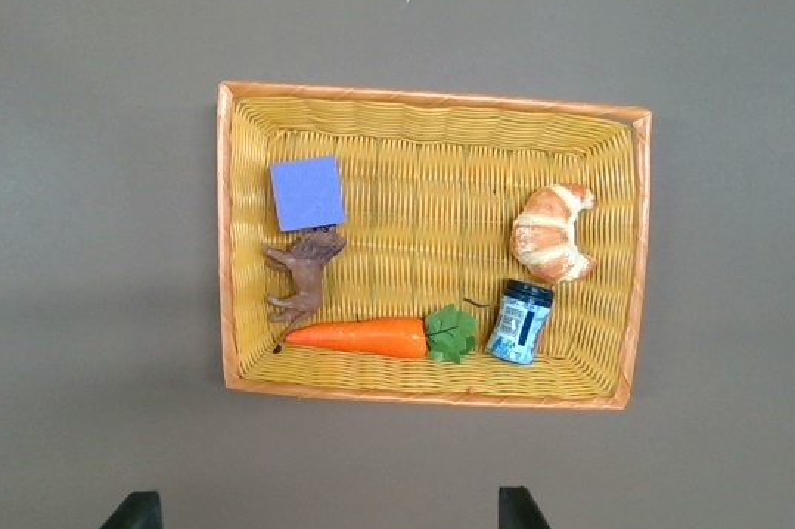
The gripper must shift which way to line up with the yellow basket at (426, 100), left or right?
right
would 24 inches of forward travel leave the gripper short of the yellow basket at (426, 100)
no
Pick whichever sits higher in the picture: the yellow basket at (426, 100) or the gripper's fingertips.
the yellow basket at (426, 100)
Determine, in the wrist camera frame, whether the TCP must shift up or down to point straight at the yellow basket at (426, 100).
up
